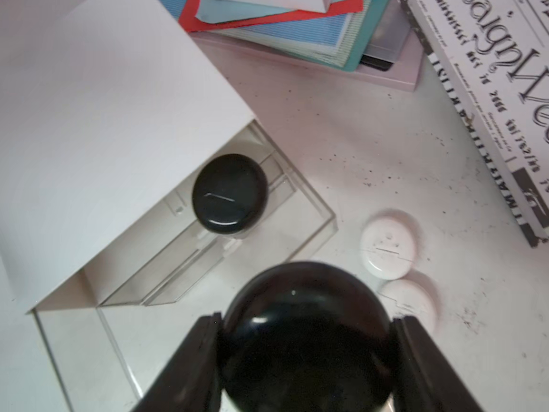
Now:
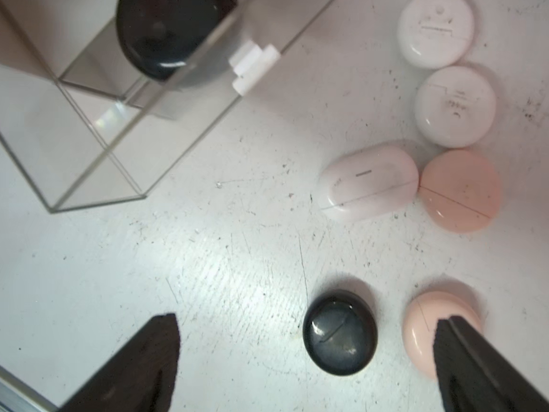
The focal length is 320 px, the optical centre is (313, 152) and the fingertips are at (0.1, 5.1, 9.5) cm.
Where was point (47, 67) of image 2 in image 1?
[95, 299]
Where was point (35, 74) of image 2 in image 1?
[85, 307]
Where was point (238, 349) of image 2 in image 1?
out of view
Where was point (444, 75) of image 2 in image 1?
[394, 289]
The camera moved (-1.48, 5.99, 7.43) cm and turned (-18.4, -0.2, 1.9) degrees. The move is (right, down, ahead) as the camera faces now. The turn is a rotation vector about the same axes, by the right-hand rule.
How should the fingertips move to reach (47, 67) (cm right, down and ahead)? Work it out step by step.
Match in image 1: (95, 299)
Lens distortion: small, but non-square pixels can throw off triangulation
Depth ≈ 15.0 cm
Right of the camera ≈ -12.5 cm
Down from the camera ≈ -3.7 cm
Offset = (right, down, depth) − fingertips = (-12.5, -3.7, 15.0) − (0.1, 5.1, 9.5) = (-12.6, -8.8, 5.5) cm
Between the fingers? no
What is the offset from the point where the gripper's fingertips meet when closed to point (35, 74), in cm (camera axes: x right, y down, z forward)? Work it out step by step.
Match in image 1: (85, 307)
Lens distortion: small, but non-square pixels can throw off triangulation
Depth ≈ 14.2 cm
Right of the camera ≈ -12.4 cm
Down from the camera ≈ -3.2 cm
Offset = (right, down, depth) − fingertips = (-12.4, -3.2, 14.2) − (0.1, 5.1, 9.5) = (-12.5, -8.3, 4.7) cm
Between the fingers? no
